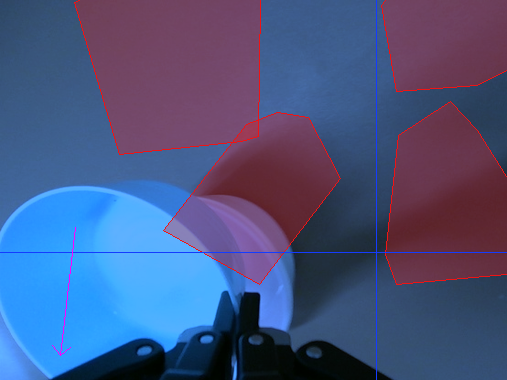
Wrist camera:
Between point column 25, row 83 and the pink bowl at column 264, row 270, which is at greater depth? Point column 25, row 83
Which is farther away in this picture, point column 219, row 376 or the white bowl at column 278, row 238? The white bowl at column 278, row 238
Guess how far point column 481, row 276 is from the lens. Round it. 21 cm
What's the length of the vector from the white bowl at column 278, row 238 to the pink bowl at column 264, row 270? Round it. 2 cm
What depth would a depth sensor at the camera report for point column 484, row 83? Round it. 18 cm
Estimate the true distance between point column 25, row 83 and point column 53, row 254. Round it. 21 cm
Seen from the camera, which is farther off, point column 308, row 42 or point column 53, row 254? Point column 308, row 42
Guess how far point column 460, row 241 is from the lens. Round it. 21 cm
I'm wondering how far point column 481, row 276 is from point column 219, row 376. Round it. 18 cm
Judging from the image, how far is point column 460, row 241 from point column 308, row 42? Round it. 15 cm
